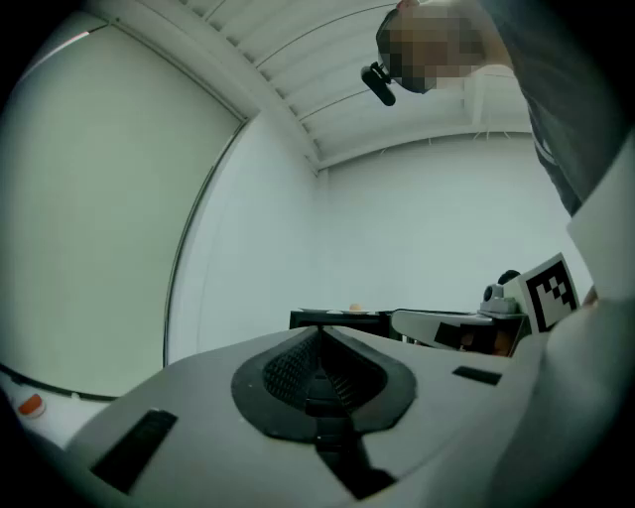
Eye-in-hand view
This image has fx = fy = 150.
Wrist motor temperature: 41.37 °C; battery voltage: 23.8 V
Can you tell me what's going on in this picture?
A wide fisheye view from low down shows a person with a blurred face leaning in at the upper right of a white-walled room, with a pale surface carrying a dark piece in the foreground.
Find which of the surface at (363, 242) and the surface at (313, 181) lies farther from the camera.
surface at (313, 181)
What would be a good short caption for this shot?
Fisheye view of a bright white workspace
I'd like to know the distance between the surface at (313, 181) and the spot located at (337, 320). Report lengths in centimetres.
165.6
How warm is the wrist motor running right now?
The wrist motor is at 41.37 °C.
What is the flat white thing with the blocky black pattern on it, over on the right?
It looks like a square printed marker, the kind cameras use for tracking.
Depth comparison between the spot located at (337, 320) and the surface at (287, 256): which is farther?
surface at (287, 256)
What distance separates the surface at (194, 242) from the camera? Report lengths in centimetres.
56.2
